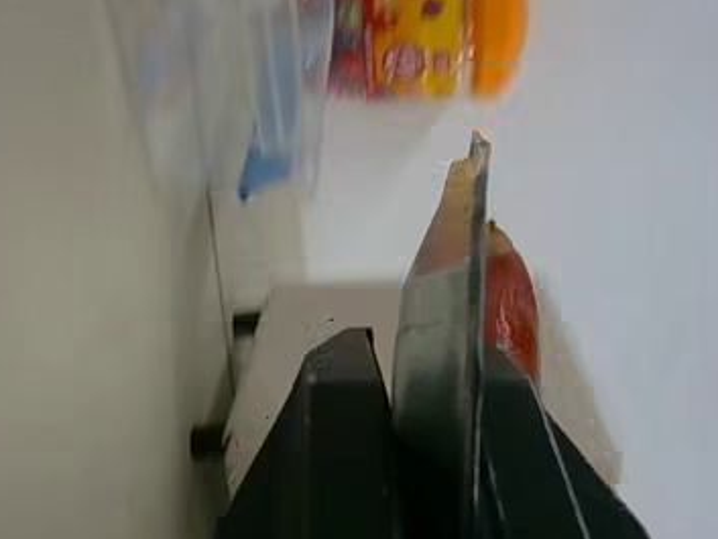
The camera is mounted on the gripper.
### Quick one: depth of the point at (413,19), in metres? Format: JSON
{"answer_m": 0.472}

### Quick one: depth of the point at (218,149), in metres? Format: JSON
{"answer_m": 0.357}

### Quick one: depth of the point at (350,456), in metres? Format: JSON
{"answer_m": 0.066}

### Quick one: depth of the point at (340,438), in metres? Format: JSON
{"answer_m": 0.067}

### Quick one: depth of the point at (297,442), in metres? Format: JSON
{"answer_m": 0.068}

### Quick one: depth of the point at (458,385), in metres? Format: JSON
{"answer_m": 0.066}

### Tell me if the point at (361,391) is beyond 0.04 meters from the camera. Format: JSON
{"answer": true}

